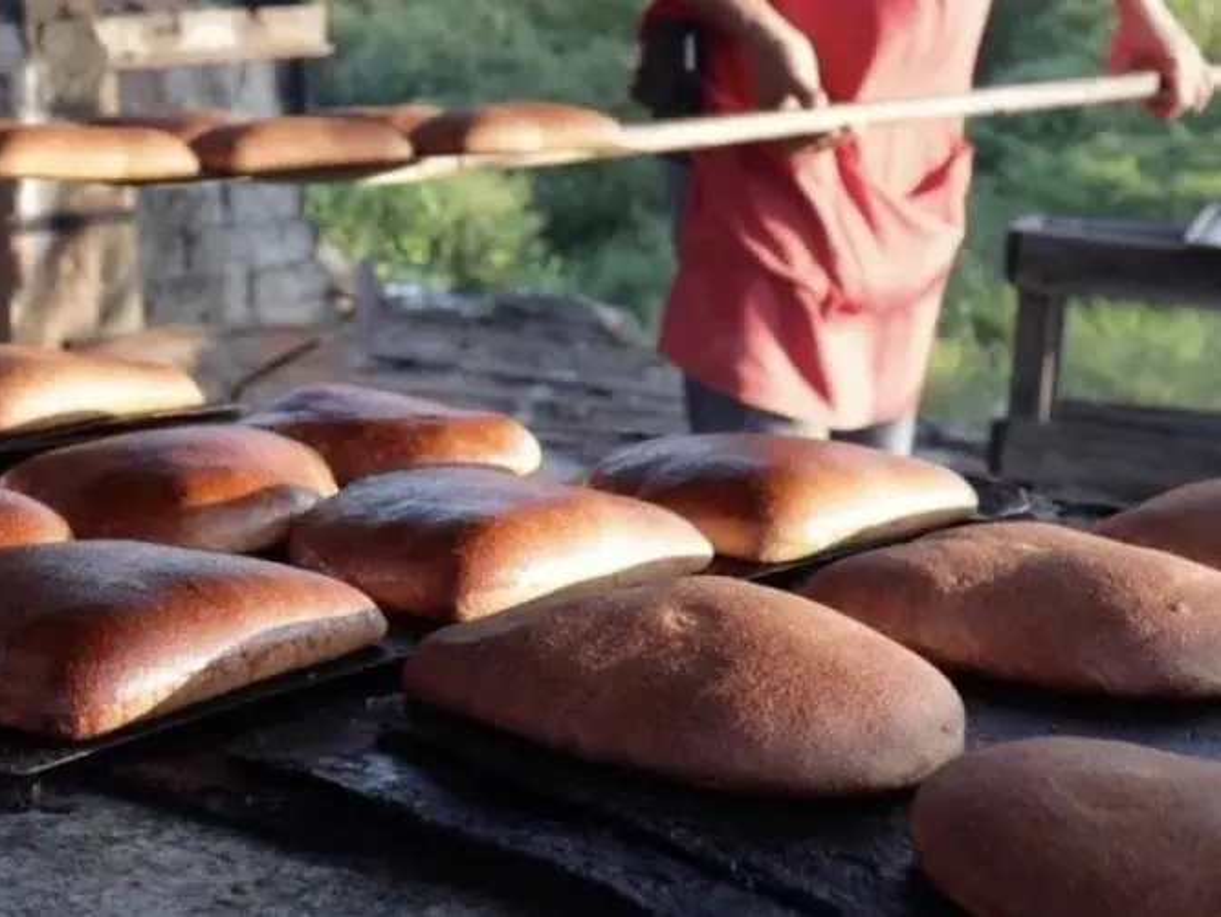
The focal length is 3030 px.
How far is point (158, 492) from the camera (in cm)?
155.2
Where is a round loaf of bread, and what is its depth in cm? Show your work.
Pixel: (701, 686)
Edge pixels: (409, 659), (959, 719)
Span in pixels = √((959 - 409)² + (719 - 659)²) = 553 px
Actual span ≈ 23.0 cm
Depth = focal length × actual span / span in pixels = 3030 × 23.0 / 553 = 126.0 cm
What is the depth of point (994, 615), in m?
1.372
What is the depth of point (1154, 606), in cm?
135.6
